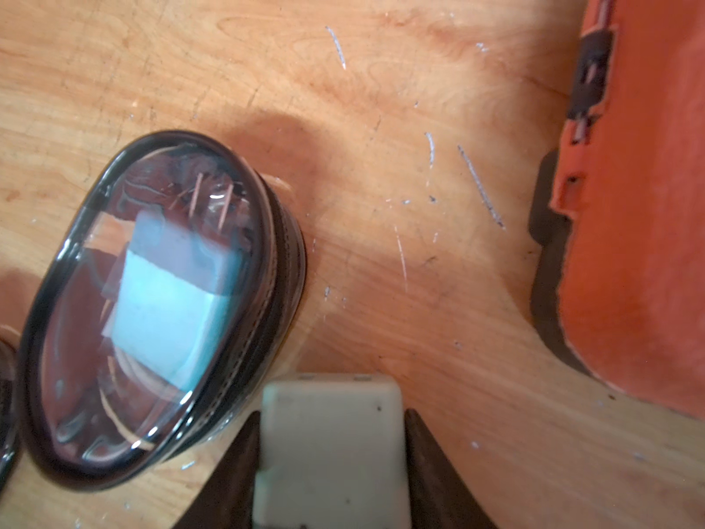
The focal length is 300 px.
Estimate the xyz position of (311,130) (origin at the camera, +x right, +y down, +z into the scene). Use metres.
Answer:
(-0.018, -0.054, 0.126)

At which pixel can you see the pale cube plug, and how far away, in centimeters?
(330, 454), 8.0 centimeters

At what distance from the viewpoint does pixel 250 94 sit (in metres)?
0.134

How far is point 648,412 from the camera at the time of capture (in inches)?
3.65

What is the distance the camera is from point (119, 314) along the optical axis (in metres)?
0.090

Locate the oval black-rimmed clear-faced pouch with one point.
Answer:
(159, 303)

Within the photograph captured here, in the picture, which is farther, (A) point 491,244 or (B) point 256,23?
(B) point 256,23

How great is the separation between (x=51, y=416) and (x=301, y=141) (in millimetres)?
124

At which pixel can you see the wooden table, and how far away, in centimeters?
(380,91), 12.5 centimeters

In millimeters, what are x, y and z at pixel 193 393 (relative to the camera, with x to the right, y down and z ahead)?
(-44, 33, 80)

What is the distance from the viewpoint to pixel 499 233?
0.107 m

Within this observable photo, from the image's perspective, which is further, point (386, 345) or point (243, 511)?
point (386, 345)

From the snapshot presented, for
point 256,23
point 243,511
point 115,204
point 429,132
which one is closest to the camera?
point 243,511

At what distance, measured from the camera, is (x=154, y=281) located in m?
0.087

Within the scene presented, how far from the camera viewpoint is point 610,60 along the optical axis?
0.073m

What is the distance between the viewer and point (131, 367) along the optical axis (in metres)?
0.086

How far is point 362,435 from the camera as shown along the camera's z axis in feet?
0.265

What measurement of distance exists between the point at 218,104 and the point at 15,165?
0.125 metres

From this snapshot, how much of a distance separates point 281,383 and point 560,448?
86mm

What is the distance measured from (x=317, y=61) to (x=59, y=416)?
0.516ft
